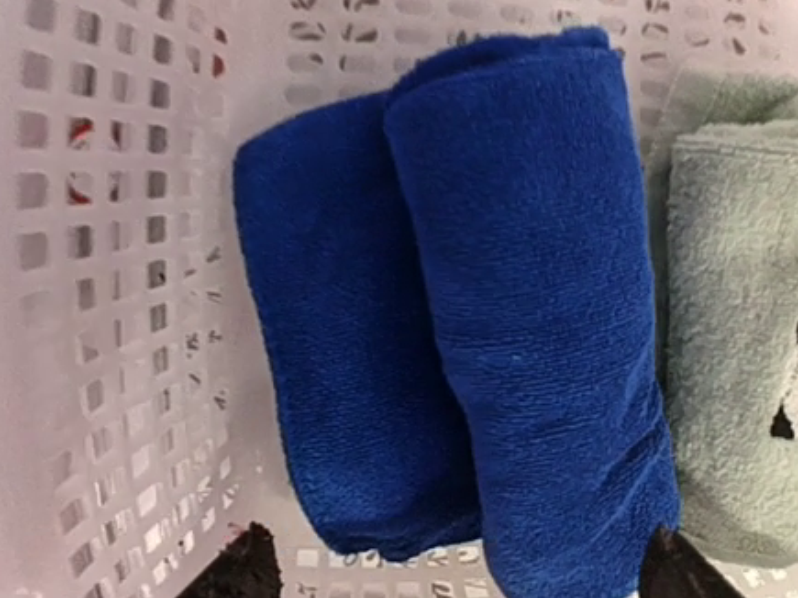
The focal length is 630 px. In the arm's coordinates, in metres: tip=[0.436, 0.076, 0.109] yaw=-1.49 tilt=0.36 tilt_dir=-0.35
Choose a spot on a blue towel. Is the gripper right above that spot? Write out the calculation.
Blue towel: pixel (367, 411)
Where the gripper would land: (423, 423)
Offset right in the picture ≈ -0.014 m
Offset up in the picture ≈ 0.003 m
Picture right, in the arm's axes = (cos(yaw), sin(yaw)) = (cos(-1.49), sin(-1.49)) = (0.081, -0.997)
Picture up, in the arm's axes = (-sin(yaw), cos(yaw)) = (0.997, 0.081)
Move = offset right · picture right + offset up · picture up = -0.014 · (0.081, -0.997) + 0.003 · (0.997, 0.081) = (0.002, 0.014) m
New position = tip + move = (0.436, 0.076) + (0.002, 0.014) = (0.438, 0.090) m
Length of the move = √(0.002² + 0.014²) = 0.014 m
Lined up (within 0.02 m)? 0.014 < 0.02, so yes
